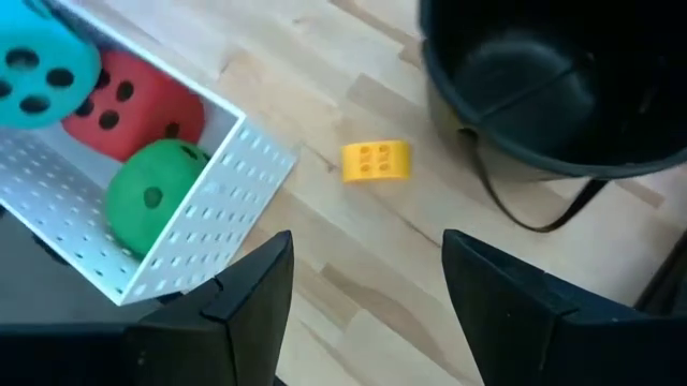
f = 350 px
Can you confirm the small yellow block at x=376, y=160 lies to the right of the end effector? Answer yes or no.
yes

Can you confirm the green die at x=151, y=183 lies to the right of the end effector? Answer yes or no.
no

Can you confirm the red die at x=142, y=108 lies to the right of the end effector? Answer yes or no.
no

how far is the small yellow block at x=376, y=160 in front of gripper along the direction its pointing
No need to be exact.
20 cm

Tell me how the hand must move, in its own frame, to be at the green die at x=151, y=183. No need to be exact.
left 16 cm; down 3 cm; forward 16 cm

